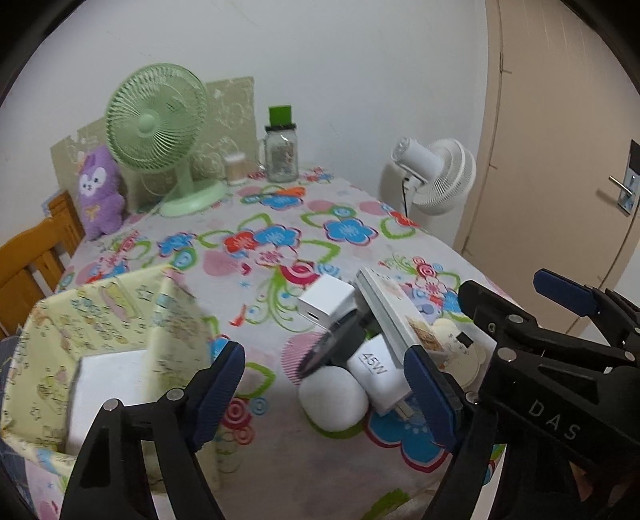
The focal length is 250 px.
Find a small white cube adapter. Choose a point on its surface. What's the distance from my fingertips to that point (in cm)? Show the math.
Where the fingertips would meet: pixel (322, 344), depth: about 13.1 cm
Small white cube adapter: pixel (327, 299), depth: about 23.5 cm
Ahead = object depth - fingertip depth = 23.5 - 13.1 = 10.4 cm
Right of the fingertips: about 0.5 cm
Down from the fingertips: about -1.7 cm
Straight-line distance = sqrt(ahead^2 + right^2 + down^2) = sqrt(10.4^2 + 0.5^2 + (-1.7)^2) = 10.5 cm
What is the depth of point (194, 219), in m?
0.418
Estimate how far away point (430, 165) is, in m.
0.652
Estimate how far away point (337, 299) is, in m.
0.236
